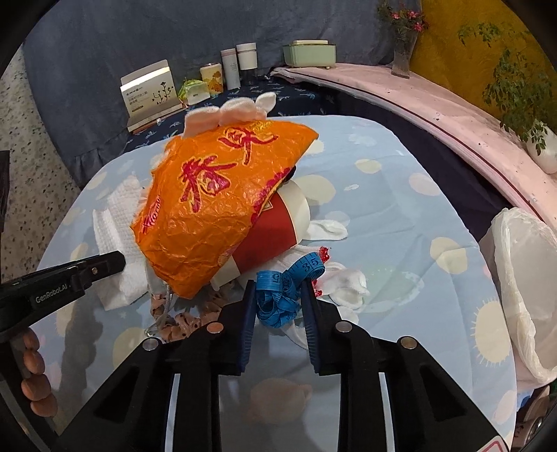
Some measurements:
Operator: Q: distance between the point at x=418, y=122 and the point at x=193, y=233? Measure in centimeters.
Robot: ~45.9 cm
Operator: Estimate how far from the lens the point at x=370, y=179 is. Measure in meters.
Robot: ~0.234 m
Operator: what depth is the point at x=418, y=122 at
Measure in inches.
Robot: ~13.0 in
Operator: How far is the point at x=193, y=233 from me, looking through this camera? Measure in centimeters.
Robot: ~10.1 cm
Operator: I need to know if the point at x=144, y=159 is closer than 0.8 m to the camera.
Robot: yes
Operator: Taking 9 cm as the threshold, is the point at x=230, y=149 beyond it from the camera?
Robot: yes
